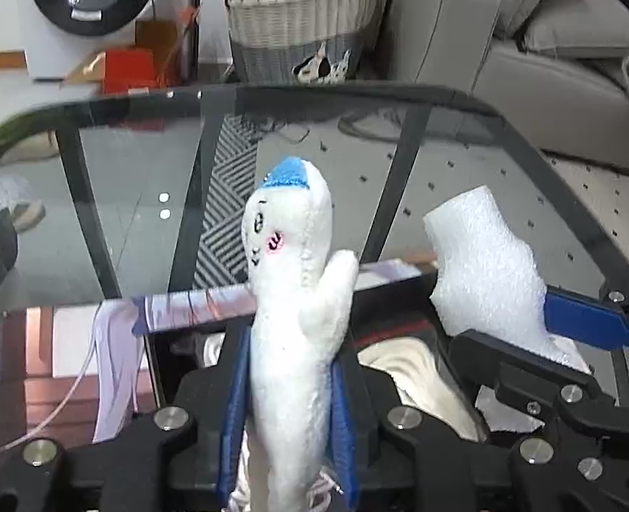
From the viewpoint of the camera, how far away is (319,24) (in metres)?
0.969

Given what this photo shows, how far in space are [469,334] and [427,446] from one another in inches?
2.90

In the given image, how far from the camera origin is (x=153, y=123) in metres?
0.474

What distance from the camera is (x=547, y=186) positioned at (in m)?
0.494

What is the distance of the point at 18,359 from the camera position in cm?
23.4

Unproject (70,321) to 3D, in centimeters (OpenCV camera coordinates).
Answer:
(-16.4, 4.7, 26.1)

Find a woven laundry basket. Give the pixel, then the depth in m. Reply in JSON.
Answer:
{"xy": [305, 13], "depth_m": 0.928}

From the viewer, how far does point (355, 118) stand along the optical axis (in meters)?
0.542

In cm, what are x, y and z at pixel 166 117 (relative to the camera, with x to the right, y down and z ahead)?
(-17.5, -16.3, 47.8)

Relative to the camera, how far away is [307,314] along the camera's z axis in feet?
0.344

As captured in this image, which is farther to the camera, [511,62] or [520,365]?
[511,62]

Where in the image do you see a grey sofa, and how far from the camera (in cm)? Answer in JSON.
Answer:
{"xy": [574, 69], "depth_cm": 111.2}

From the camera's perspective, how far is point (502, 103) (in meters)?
1.185

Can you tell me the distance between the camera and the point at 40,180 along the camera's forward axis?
388 millimetres

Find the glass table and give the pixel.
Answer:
[22,204]

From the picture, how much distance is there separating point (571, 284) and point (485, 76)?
0.926m

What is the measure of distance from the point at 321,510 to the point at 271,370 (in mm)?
99

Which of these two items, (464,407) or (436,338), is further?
(436,338)

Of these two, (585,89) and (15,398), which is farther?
(585,89)

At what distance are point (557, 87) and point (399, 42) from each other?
527 millimetres
